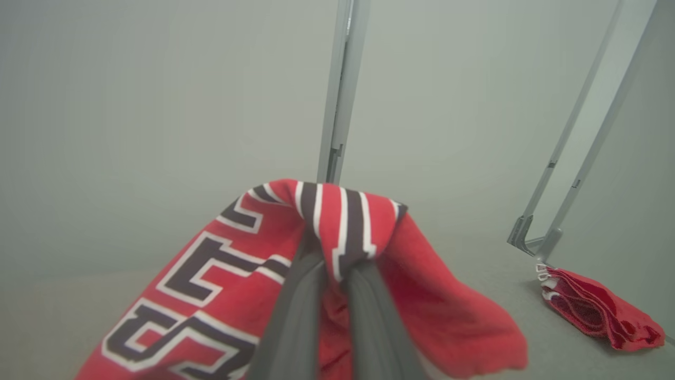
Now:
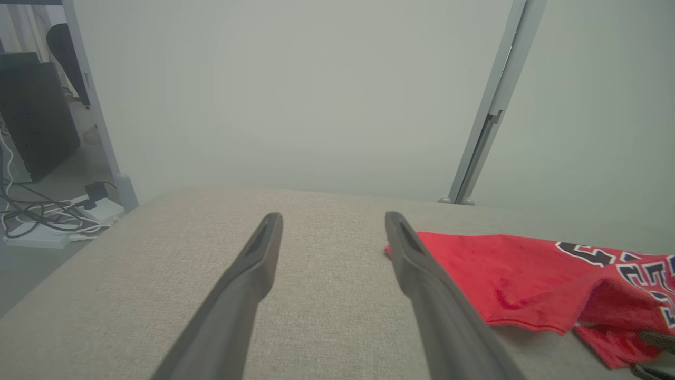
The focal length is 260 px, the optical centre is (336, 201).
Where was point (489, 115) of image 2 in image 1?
[332, 149]
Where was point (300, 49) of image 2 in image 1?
[90, 89]
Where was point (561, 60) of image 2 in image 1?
[384, 97]
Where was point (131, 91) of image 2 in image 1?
out of view
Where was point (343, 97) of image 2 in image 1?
[164, 143]
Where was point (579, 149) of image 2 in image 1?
[413, 171]
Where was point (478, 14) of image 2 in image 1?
[301, 55]
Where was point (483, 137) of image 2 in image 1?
[332, 170]
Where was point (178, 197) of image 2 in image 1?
out of view
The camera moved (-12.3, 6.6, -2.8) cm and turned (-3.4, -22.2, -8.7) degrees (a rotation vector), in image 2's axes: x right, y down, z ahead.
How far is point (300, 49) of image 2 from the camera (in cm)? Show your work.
Match in image 1: (90, 89)
Lens distortion: too large to triangulate
Depth by eye ≈ 58.4 cm
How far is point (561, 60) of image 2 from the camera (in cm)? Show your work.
Match in image 1: (384, 97)
Lens distortion: too large to triangulate
Depth by eye ≈ 58.9 cm
